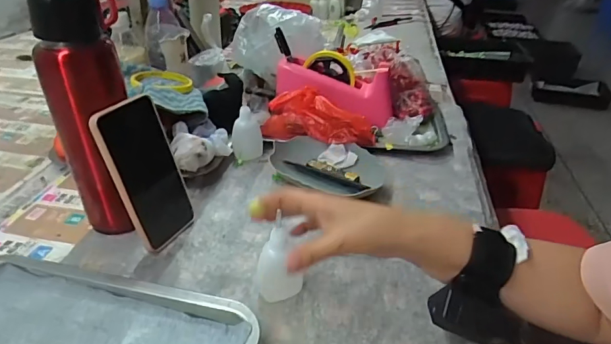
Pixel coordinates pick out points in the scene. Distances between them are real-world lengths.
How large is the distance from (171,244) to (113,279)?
0.085 metres

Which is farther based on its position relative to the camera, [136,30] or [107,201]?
[136,30]

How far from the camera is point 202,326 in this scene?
1.242 feet

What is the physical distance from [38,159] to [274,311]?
18.14 inches

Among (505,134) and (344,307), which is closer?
(344,307)

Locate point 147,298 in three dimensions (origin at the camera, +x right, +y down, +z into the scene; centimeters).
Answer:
(-14.7, 11.7, 39.1)

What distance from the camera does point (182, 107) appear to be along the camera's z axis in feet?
1.951

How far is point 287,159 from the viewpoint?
0.609 metres

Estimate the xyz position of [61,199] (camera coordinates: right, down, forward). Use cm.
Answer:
(-32.3, 3.6, 55.3)

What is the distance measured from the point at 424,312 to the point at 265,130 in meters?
0.366

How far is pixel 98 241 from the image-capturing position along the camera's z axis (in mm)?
483

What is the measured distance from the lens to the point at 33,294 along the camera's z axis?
0.412 metres

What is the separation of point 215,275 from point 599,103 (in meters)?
2.583

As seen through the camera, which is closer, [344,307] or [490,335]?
[490,335]

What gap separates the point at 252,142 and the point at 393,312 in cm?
32.6

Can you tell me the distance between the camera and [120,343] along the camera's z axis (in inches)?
14.56

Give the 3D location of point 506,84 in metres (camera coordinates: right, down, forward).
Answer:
(0.753, -0.327, 1.596)

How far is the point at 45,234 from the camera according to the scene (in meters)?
0.493

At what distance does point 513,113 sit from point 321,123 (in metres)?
0.943

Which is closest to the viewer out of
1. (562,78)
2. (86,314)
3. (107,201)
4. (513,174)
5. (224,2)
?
(86,314)

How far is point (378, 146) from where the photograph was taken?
63.6cm

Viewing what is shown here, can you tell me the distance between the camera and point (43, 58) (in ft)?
1.303

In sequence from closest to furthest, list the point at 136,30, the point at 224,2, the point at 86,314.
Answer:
the point at 86,314, the point at 136,30, the point at 224,2
